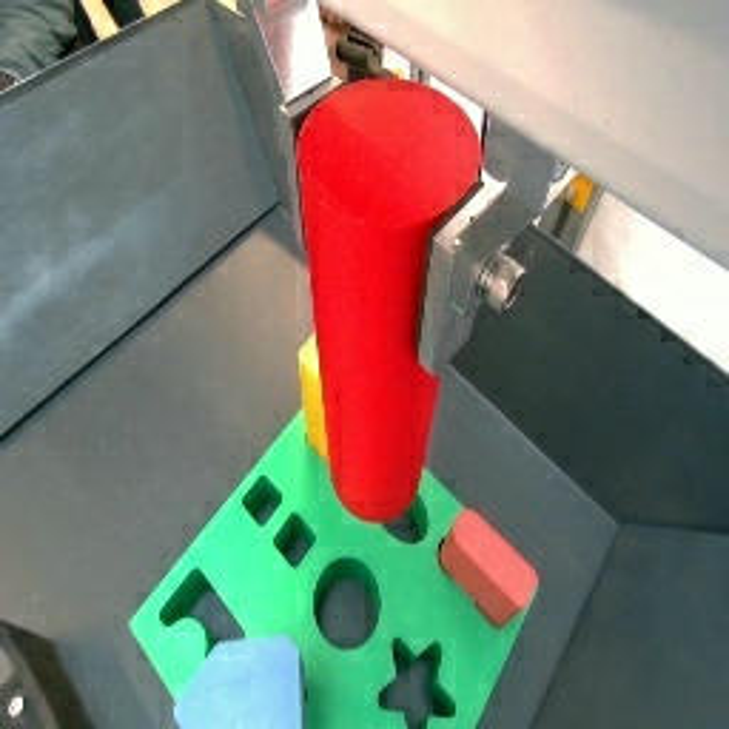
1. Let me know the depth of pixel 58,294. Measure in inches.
18 inches.
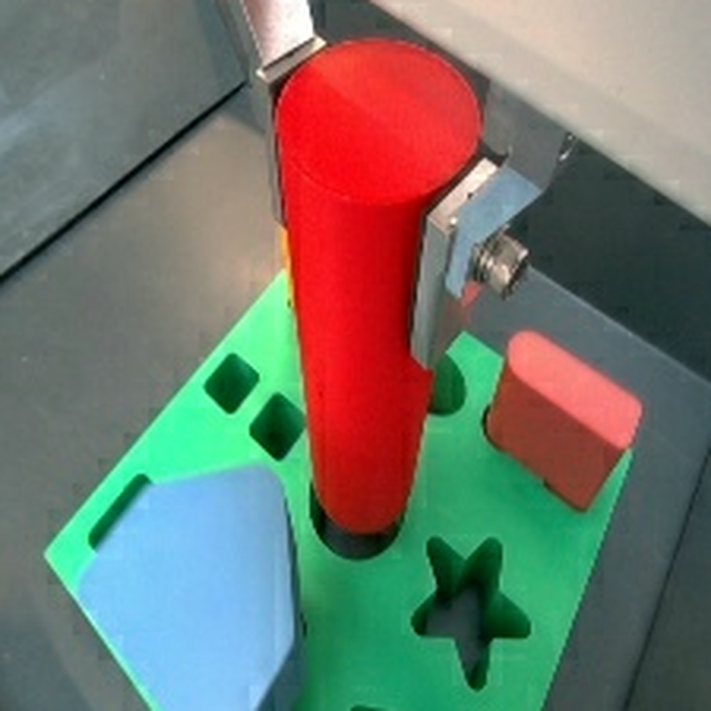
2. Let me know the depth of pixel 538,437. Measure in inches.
10 inches.
